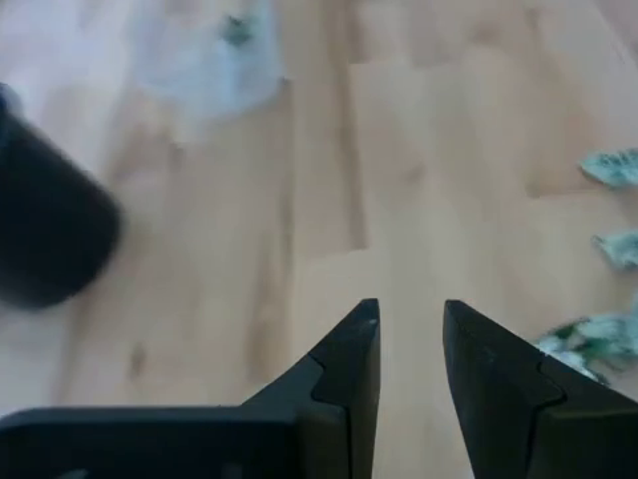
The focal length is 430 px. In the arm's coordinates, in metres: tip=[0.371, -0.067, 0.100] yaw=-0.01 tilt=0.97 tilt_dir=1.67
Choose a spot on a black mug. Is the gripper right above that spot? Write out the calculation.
Black mug: pixel (31, 214)
Going straight down, the gripper lands at: (430, 411)
Offset right in the picture: about -0.189 m
Offset up in the picture: about 0.085 m
Picture right, in the arm's axes = (cos(yaw), sin(yaw)) = (cos(-0.01), sin(-0.01)) = (1.000, -0.010)
Picture up, in the arm's axes = (-sin(yaw), cos(yaw)) = (0.010, 1.000)
Move = offset right * picture right + offset up * picture up = -0.189 * (1.000, -0.010) + 0.085 * (0.010, 1.000) = (-0.188, 0.087) m
Target = tip + move = (0.371, -0.067) + (-0.188, 0.087) = (0.183, 0.020) m
Length of the move = sqrt((-0.188)^2 + 0.087^2) = 0.207 m
Lined up (within 0.02 m)? 0.207 >= 0.02, so no
